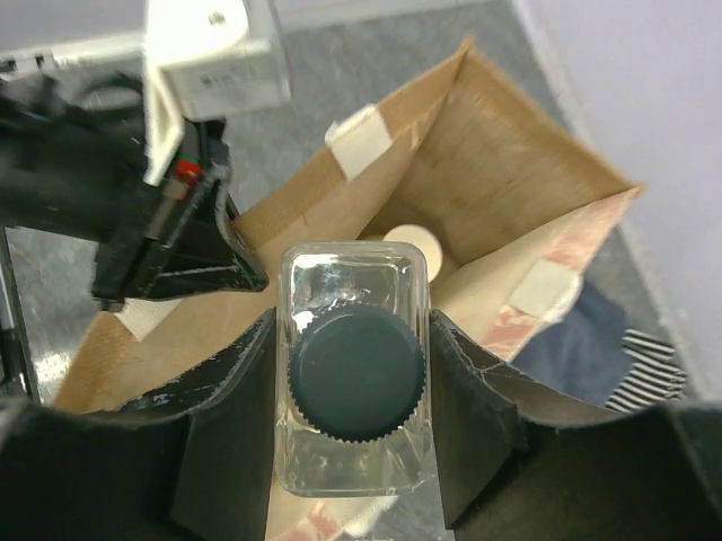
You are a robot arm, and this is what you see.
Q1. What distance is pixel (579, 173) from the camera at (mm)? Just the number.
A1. 296

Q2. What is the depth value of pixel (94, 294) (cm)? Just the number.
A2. 20.7

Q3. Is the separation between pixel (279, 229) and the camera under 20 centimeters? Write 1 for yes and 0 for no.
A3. 0

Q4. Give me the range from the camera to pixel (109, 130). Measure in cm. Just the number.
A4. 18.6

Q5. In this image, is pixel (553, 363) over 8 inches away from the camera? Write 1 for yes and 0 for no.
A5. 1

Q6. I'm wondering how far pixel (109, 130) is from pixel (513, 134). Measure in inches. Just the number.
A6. 9.7

